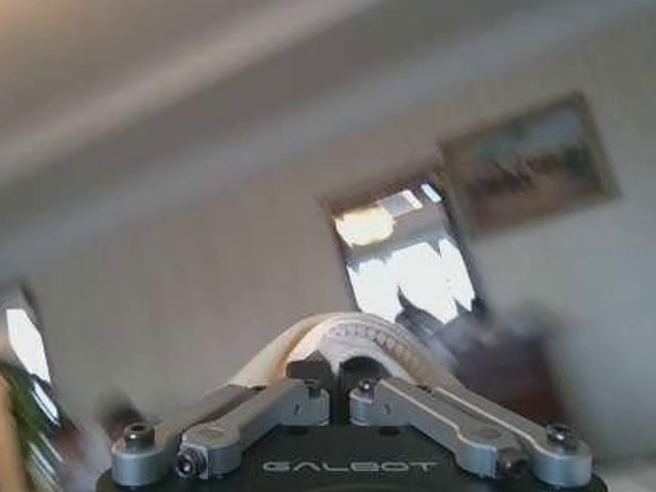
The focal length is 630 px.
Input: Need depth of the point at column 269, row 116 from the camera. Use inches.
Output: The depth is 151.4 inches.
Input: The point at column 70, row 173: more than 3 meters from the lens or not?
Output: Yes
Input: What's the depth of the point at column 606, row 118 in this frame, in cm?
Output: I'd estimate 340.1 centimeters.
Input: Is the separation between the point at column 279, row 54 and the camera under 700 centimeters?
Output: Yes
